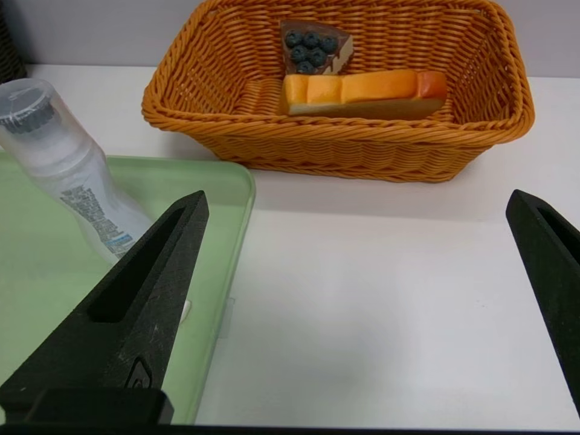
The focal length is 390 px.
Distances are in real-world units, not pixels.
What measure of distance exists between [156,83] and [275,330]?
0.218m

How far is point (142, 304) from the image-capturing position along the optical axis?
78 millimetres

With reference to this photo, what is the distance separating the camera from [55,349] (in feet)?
0.224

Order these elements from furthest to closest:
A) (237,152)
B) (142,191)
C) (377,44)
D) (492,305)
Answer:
(377,44), (142,191), (237,152), (492,305)

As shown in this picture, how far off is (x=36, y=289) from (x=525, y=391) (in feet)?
1.204

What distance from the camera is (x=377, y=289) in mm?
293

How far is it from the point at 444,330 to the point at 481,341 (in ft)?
0.083

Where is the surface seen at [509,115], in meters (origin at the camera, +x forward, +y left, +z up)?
(0.276, -0.162, 0.076)

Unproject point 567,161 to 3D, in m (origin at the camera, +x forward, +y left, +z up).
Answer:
(0.345, -0.260, 0.053)

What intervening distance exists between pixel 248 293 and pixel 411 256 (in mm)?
131

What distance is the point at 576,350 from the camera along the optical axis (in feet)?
0.251

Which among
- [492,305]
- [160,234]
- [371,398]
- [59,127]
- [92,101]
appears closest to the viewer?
[160,234]

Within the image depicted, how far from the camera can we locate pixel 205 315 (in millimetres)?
296

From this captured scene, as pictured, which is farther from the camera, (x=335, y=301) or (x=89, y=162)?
(x=335, y=301)

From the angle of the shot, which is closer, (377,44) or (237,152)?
(237,152)

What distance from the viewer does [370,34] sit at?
397mm

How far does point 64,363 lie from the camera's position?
6.6 cm

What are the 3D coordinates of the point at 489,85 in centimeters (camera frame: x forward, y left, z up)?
(32.4, -17.2, 11.4)

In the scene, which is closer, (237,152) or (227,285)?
(227,285)

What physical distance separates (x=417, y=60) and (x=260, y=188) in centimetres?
21.5

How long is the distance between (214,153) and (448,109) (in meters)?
0.240

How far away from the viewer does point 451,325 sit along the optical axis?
26.9 cm

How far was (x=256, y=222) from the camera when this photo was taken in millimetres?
344
